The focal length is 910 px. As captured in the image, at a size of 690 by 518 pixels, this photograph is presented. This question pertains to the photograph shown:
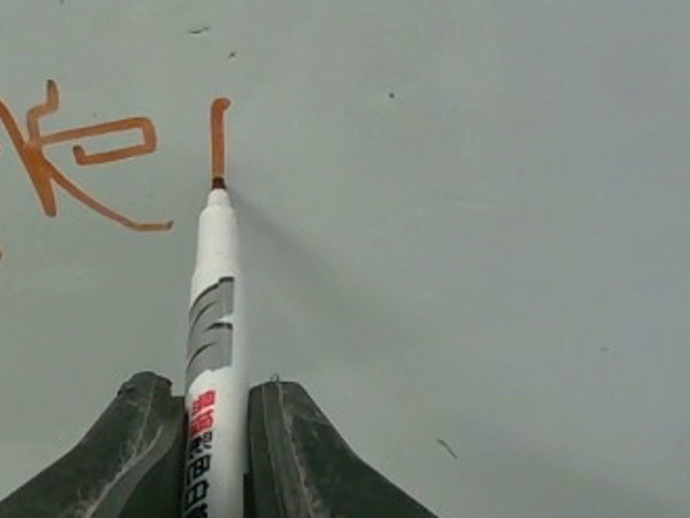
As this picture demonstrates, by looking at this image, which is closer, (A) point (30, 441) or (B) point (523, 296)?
(B) point (523, 296)

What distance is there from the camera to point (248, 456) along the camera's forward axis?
0.400ft

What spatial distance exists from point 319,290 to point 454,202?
0.121ft

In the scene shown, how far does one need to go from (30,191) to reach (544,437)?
136mm

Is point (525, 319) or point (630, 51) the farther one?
point (525, 319)

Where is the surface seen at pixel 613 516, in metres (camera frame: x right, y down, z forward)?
(0.069, 0.067, 0.244)

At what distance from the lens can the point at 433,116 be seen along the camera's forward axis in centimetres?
18.3

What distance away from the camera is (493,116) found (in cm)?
18.3

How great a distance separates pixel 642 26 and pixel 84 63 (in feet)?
0.349

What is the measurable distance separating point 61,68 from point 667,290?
136 millimetres

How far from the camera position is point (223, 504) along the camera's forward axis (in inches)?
4.38

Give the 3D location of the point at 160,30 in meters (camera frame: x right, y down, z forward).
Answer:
(-0.036, -0.045, 0.176)

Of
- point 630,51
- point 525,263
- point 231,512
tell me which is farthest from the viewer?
point 525,263

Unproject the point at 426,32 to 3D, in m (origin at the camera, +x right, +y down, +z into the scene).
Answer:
(0.015, -0.042, 0.174)

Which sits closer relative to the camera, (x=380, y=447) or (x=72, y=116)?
(x=72, y=116)

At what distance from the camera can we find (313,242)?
0.660ft

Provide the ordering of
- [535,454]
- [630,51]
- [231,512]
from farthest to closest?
[535,454], [630,51], [231,512]

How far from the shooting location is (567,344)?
21.2cm

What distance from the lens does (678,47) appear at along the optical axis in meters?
0.174

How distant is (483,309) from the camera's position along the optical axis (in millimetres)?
208

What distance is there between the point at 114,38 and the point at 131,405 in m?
0.087

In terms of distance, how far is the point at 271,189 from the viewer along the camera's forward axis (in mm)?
195

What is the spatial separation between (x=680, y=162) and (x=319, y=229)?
73 millimetres
